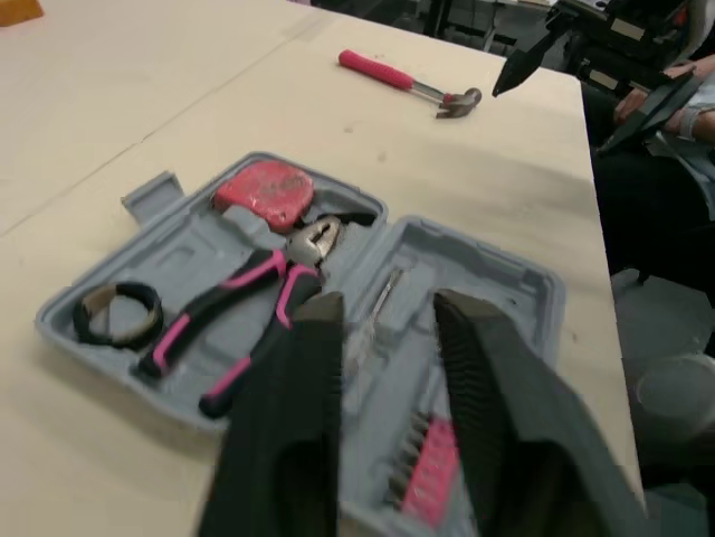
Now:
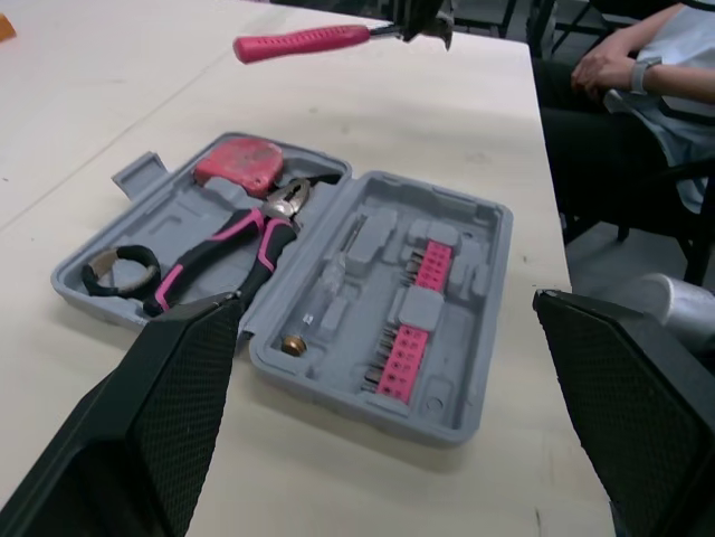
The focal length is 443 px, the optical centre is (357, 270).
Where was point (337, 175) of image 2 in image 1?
[371, 215]
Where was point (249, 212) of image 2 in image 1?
[270, 254]
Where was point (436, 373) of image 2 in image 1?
hidden
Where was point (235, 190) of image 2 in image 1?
[257, 224]
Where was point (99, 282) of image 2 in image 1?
[93, 324]
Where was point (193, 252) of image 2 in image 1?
[203, 300]
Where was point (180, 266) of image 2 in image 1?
[186, 317]
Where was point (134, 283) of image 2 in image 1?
[132, 330]
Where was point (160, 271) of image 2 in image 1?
[163, 318]
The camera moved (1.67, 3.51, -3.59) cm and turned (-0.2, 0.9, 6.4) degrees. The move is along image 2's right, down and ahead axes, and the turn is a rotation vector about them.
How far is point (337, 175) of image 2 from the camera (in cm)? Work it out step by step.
In image 1: (371, 215)
Lens distortion: small
Without the rotation = (371, 215) rotated by (0.2, -0.9, -6.4) degrees = (358, 213)
Parallax in y = 213 − 175 = 38 px
Pixels from centre = 213 − 270 = -57 px
Depth = (focal length × move down − pixels from centre × move ahead) / parallax = (443 × 3.51 − (-57) × (-3.59)) / 38 = (1554.93 − 204.63) / 38 = 1350.3 / 38 = 35.5 cm
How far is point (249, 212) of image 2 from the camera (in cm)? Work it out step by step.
In image 1: (270, 254)
Lens distortion: small
Without the rotation = (270, 254) rotated by (0.2, -0.9, -6.4) degrees = (261, 263)
Parallax in y = 263 − 212 = 51 px
Pixels from centre = 263 − 270 = -7 px
Depth = (focal length × move down − pixels from centre × move ahead) / parallax = (443 × 3.51 − (-7) × (-3.59)) / 51 = (1554.93 − 25.13) / 51 = 1529.8 / 51 = 30.0 cm
